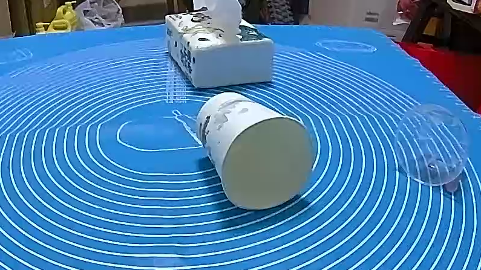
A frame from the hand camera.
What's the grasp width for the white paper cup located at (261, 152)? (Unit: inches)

2.5 inches

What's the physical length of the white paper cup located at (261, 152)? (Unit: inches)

3.5 inches

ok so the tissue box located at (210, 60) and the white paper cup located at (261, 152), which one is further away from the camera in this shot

The tissue box

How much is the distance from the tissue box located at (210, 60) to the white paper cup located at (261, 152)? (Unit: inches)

8.0 inches

